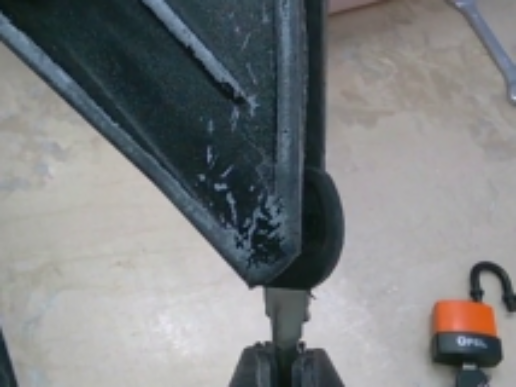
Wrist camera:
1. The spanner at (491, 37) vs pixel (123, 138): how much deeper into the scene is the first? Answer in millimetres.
That's about 464 mm.
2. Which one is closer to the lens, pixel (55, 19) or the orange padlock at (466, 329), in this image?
It's pixel (55, 19).
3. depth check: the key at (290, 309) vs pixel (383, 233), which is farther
Looks like pixel (383, 233).
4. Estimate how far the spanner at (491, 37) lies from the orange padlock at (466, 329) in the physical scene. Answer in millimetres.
approx 323 mm
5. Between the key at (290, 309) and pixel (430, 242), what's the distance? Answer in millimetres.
I get 347 mm.
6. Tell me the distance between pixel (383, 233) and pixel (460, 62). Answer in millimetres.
212 mm
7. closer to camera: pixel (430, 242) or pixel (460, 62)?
Pixel (430, 242) is nearer.
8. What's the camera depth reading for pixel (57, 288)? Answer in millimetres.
425 mm.
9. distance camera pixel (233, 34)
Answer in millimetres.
Around 111 mm.
